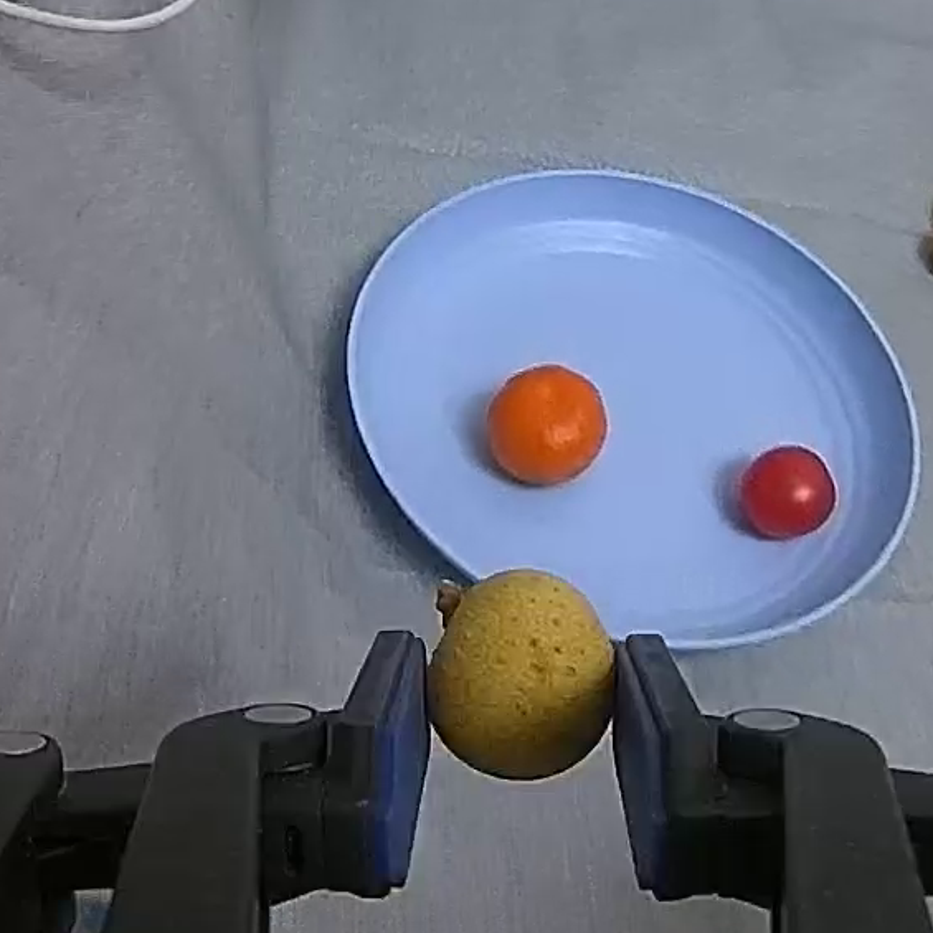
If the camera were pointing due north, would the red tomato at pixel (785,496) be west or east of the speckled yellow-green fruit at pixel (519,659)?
east
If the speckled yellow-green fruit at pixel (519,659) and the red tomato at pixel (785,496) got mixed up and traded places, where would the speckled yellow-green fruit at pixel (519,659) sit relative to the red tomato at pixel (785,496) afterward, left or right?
right
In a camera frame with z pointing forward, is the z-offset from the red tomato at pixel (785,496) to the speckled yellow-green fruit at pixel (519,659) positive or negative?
negative
